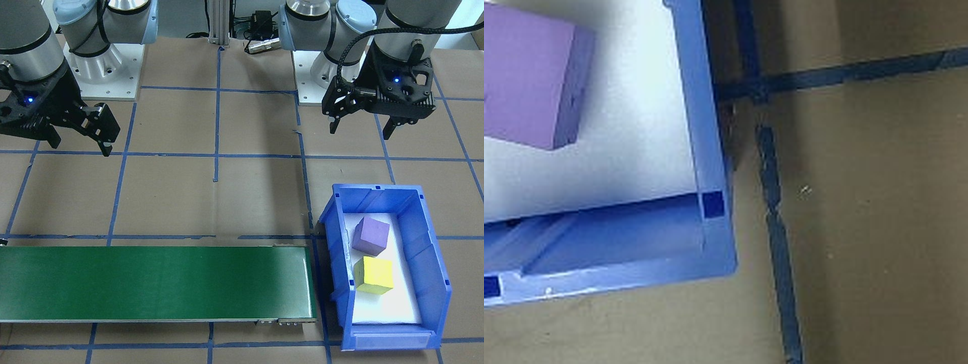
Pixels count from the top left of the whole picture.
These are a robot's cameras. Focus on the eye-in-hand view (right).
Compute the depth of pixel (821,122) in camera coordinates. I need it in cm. about 46.0 cm
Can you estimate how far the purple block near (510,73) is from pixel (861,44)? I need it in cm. about 19.0 cm
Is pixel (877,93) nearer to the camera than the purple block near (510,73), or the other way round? the purple block near (510,73)
